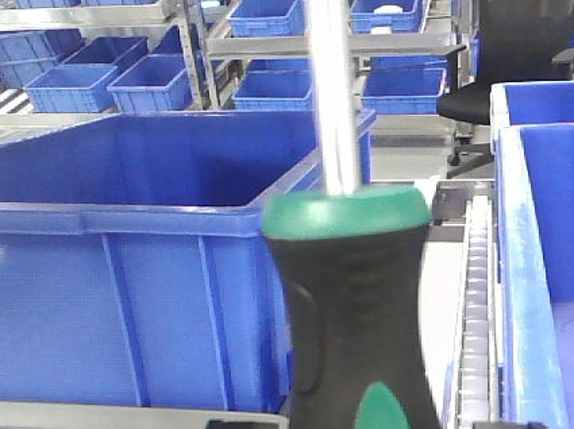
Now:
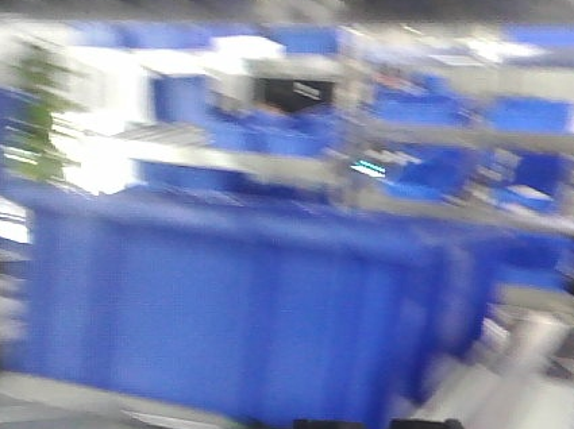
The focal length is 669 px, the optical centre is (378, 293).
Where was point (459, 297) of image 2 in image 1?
hidden
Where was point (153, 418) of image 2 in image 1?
[41, 421]
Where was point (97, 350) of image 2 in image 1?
out of view
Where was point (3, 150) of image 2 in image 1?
out of view
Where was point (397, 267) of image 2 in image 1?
[250, 240]
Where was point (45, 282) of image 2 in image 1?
out of view
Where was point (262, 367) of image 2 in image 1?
[138, 354]
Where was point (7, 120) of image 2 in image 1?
out of view
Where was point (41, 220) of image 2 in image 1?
out of view
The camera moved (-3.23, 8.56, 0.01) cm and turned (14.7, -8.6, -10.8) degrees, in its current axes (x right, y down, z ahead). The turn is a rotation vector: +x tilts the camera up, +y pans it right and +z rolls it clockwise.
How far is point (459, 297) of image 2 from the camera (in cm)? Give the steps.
Same point in image 1: hidden, so can't triangulate
Depth by eye: about 63.3 cm
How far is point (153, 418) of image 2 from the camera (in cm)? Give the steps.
Same point in image 1: (41, 421)
Lens distortion: small
With the camera's turn undone = (41, 421) rotated by (-14.7, 8.6, 10.8) degrees = (106, 537)
Disparity in y = 537 - 418 = 119 px
Pixels from centre = 537 - 293 = 244 px
Depth = (focal length * move down - pixels from centre * move ahead) / disparity = (669 * 8.56 - 244 * 0.01) / 119 = (5726.64 - 2.44) / 119 = 5724.2 / 119 = 48.1 cm
